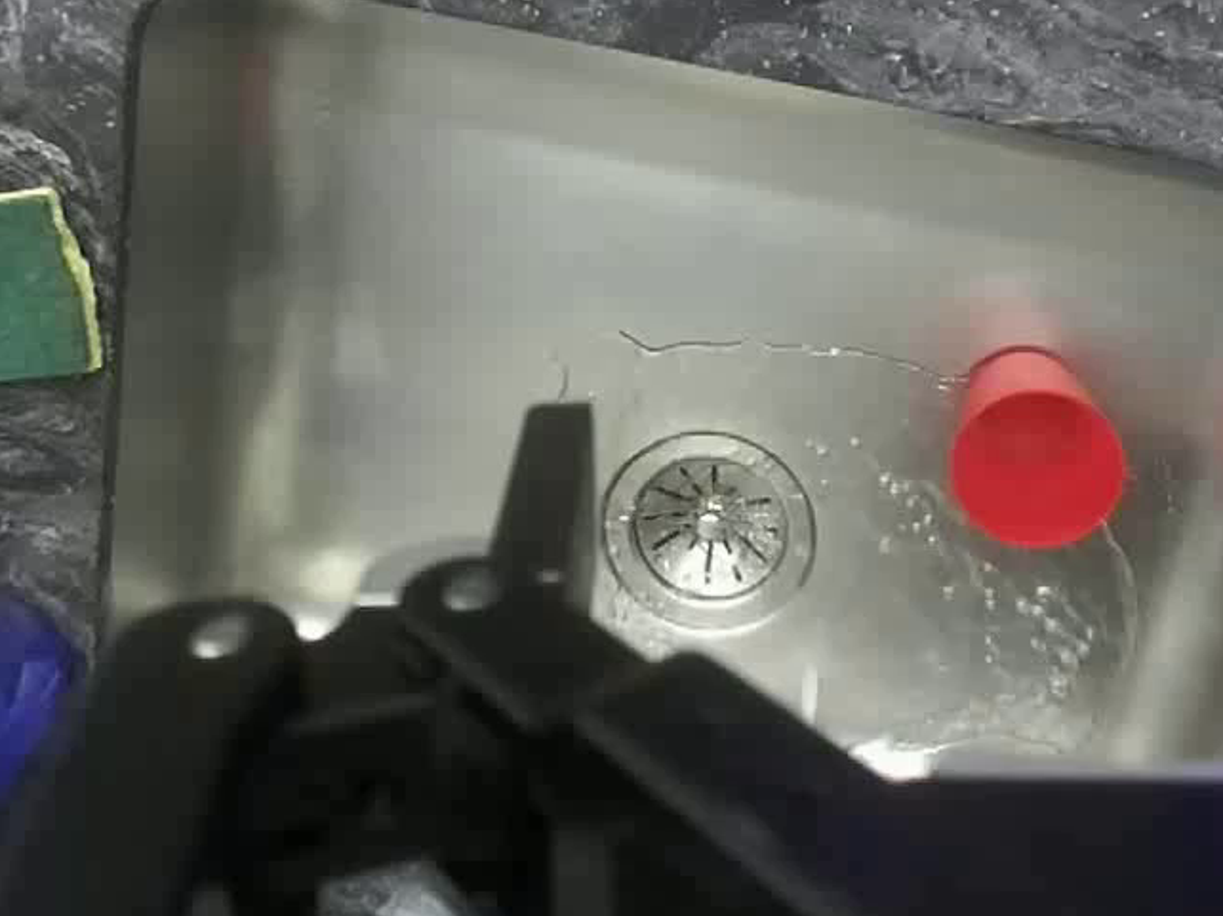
### From this photo, how wide is the red cup located at x=1037, y=473? Roughly is fine.
79 millimetres

### What is the depth value of the metal sink located at x=553, y=206? Roughly is fine.
701 millimetres

### I'd like to know which is nearer the camera: the green sponge located at x=0, y=292 or the drain located at x=713, y=524.
The green sponge

